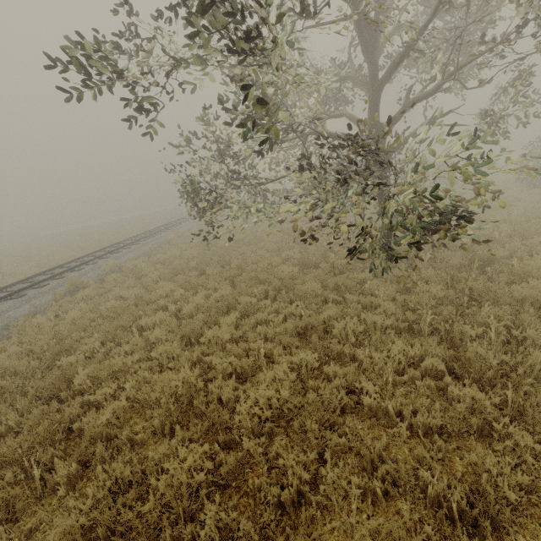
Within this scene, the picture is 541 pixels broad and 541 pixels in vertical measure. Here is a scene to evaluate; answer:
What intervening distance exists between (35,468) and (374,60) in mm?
11967

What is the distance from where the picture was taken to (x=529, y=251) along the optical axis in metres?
8.98

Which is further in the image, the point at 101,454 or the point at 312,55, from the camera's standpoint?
the point at 312,55

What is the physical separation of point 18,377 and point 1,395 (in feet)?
1.51

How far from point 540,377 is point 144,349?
7.72 meters

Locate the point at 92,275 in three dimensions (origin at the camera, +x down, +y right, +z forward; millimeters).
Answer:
(265, -8598, 13070)

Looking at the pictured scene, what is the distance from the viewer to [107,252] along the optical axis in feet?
53.6

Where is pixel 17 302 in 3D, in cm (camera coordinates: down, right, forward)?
(121, -963, 1029)

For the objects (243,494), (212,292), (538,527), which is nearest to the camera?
(538,527)

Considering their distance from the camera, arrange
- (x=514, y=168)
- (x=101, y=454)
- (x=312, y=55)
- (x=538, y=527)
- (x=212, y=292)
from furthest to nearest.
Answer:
(x=312, y=55) → (x=212, y=292) → (x=514, y=168) → (x=101, y=454) → (x=538, y=527)

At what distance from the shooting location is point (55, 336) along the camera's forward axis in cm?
763

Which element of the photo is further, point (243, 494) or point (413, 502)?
point (243, 494)

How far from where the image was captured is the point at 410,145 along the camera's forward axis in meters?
4.72

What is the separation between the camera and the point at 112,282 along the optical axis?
12.3 meters

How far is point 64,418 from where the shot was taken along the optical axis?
4762mm

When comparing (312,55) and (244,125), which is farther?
(312,55)

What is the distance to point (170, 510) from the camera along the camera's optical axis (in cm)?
312

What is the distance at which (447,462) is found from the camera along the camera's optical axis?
11.2 feet

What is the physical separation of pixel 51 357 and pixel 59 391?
4.37 feet

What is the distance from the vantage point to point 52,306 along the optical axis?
9.93 meters

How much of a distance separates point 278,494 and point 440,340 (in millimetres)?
4309

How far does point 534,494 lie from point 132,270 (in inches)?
553

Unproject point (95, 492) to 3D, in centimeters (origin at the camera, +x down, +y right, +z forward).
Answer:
(281, -222, 342)
